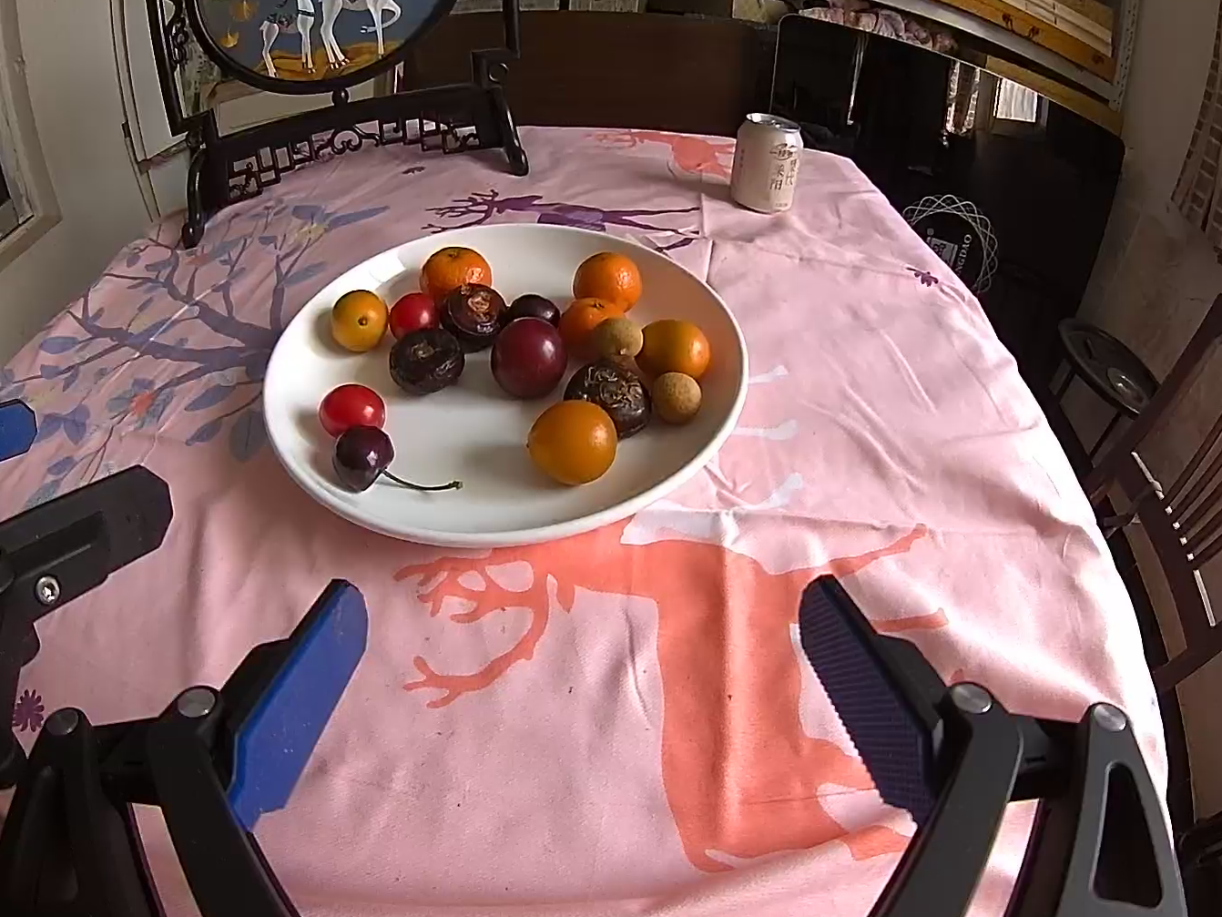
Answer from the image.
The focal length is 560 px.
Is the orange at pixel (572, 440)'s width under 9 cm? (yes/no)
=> yes
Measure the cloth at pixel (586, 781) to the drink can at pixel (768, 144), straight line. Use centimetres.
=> 50.2 cm
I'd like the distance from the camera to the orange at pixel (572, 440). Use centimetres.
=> 23.2 cm
